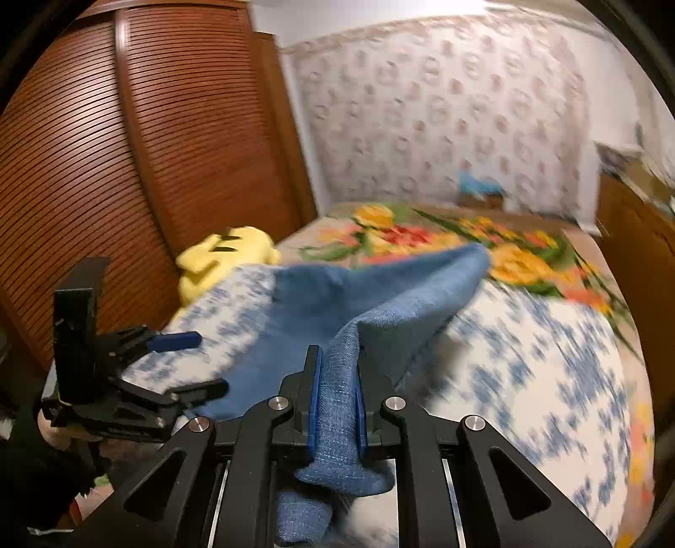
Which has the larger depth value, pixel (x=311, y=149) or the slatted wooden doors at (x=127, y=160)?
Pixel (x=311, y=149), by depth.
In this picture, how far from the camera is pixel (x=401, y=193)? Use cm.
It's 185.8 centimetres away.
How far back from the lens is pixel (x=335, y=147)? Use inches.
I'd say 73.7 inches.
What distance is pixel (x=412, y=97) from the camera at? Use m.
Roughly 1.408 metres.
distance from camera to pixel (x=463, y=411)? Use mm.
That's 181 millimetres.
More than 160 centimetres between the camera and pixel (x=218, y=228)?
no
